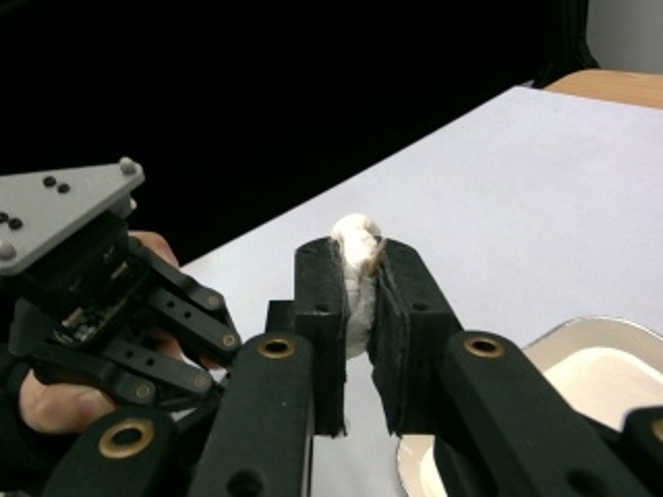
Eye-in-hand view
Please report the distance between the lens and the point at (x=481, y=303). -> The camera is 12.3 in from the point at (x=481, y=303).
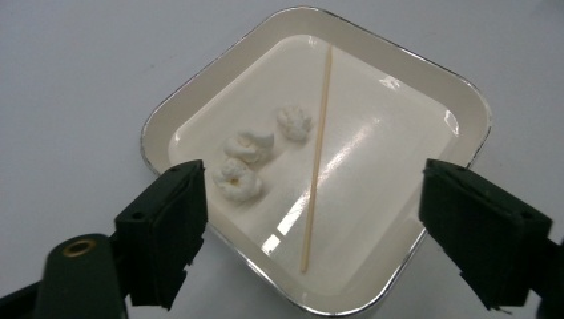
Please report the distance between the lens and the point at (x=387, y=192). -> The camera is 5.9 in from the point at (x=387, y=192).
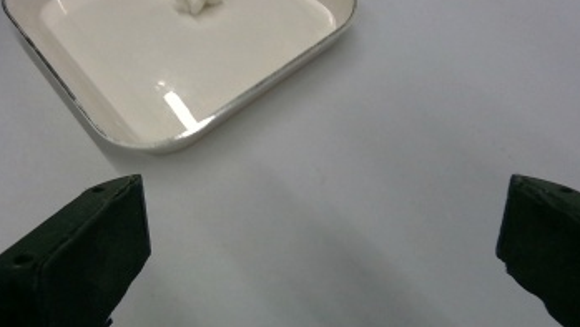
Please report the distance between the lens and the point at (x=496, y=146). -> The camera is 6.8 in from the point at (x=496, y=146).
